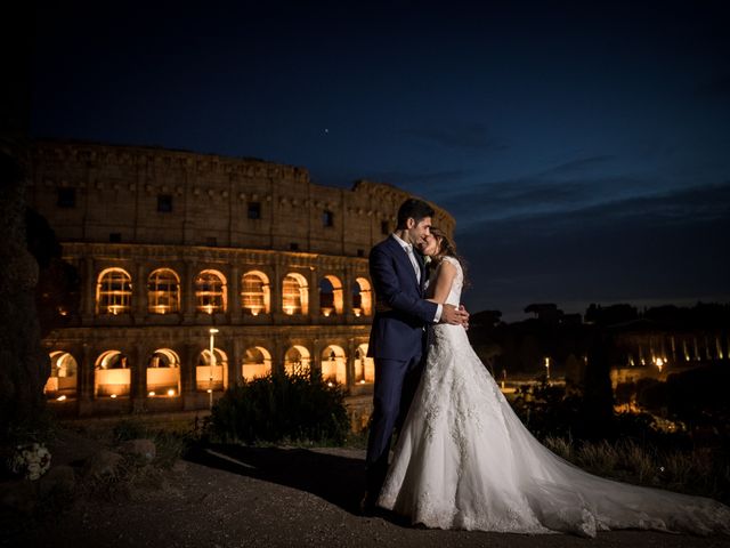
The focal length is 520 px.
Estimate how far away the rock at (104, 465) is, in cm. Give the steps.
Endpoints: (86, 463), (120, 463)
True span: about 31.7 cm
Span in pixels = 120 - 86 = 34 px
Distance = focal length * true span / span in pixels = 520 * 31.7 / 34 = 484.8 cm
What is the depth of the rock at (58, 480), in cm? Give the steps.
Endpoints: (39, 480), (76, 480)
True span: about 31.8 cm
Span in pixels = 76 - 39 = 37 px
Distance = focal length * true span / span in pixels = 520 * 31.8 / 37 = 446.9 cm
